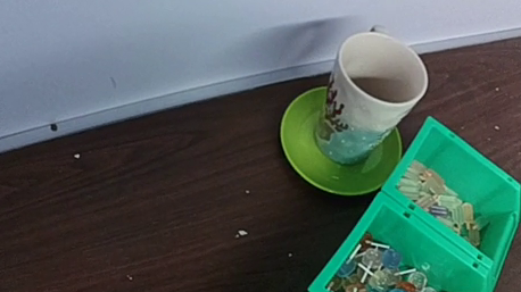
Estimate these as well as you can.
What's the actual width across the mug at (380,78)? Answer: 8.1 cm
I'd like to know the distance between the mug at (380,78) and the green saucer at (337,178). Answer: 12.5 cm
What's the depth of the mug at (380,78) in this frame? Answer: 41.0 cm
